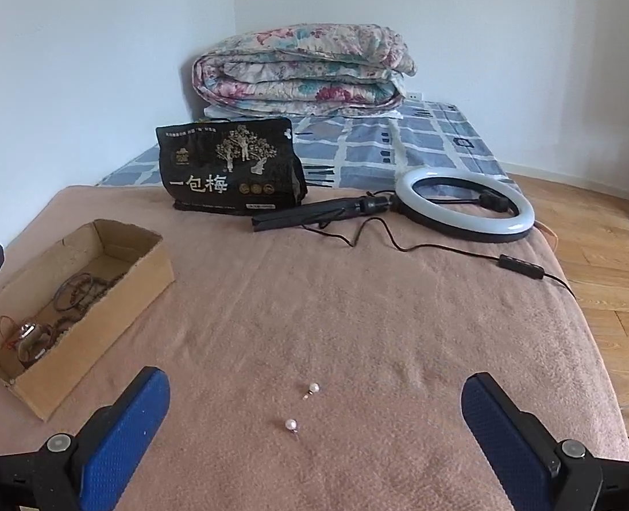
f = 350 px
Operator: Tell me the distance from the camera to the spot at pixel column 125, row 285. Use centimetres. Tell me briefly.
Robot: It's roughly 34cm from the lens.
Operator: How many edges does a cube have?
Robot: A cube has twelve edges.
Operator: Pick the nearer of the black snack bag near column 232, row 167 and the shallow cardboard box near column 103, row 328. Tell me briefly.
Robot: It's the shallow cardboard box.
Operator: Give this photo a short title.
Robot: Robot gripper above a bed
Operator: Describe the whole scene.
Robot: A bed covered with a pinkish-brown blanket holds an open cardboard box, a black bag, a ring light and two small pearl-like pieces. Behind them are a blue patterned sheet and a folded floral quilt against a pale wall. Two blue-padded gripper fingers reach in from the bottom, and a wooden floor shows on the right.
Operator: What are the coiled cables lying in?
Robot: They are lying in the open cardboard box.
